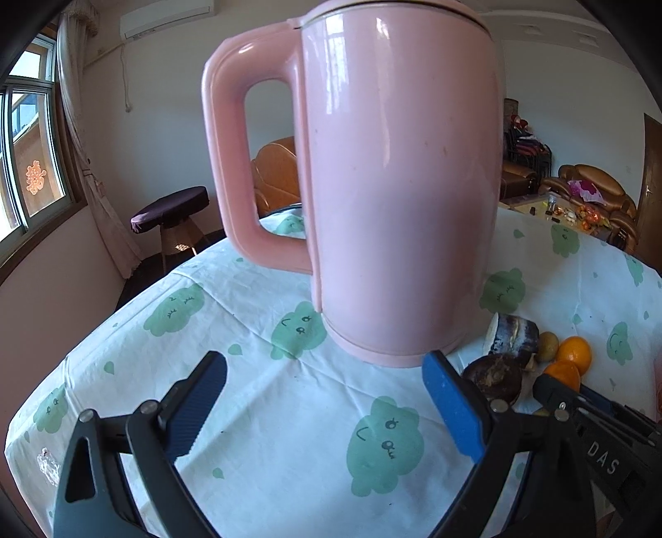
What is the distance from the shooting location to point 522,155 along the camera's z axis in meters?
2.438

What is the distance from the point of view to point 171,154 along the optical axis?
1.570 meters

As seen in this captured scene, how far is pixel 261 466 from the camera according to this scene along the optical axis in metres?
0.120

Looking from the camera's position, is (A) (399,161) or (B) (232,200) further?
(B) (232,200)

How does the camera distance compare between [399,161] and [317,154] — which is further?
[317,154]

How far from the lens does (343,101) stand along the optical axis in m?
0.093

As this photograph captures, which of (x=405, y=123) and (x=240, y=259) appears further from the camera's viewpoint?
(x=240, y=259)

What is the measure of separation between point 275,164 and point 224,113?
1.265 meters

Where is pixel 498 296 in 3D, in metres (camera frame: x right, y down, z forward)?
(0.172, 0.013, 0.206)

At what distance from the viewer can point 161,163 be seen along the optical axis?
155.9 centimetres

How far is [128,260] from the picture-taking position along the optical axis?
1.684 metres

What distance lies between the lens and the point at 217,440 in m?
0.133

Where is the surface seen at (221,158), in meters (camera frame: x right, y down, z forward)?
(-0.061, -0.074, 0.128)

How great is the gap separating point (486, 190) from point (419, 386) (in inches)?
5.18

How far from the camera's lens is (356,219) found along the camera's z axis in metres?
0.127

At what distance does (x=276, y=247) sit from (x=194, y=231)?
1.757 m

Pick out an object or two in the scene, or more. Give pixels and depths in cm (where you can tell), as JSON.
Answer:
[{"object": "curtained window", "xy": [29, 152]}, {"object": "counter", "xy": [289, 414], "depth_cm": 15.0}, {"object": "tall pink kettle", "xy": [396, 182], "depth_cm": 10.6}, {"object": "round stool", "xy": [171, 211], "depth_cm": 139.8}]

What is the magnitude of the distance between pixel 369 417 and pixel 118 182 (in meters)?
2.275
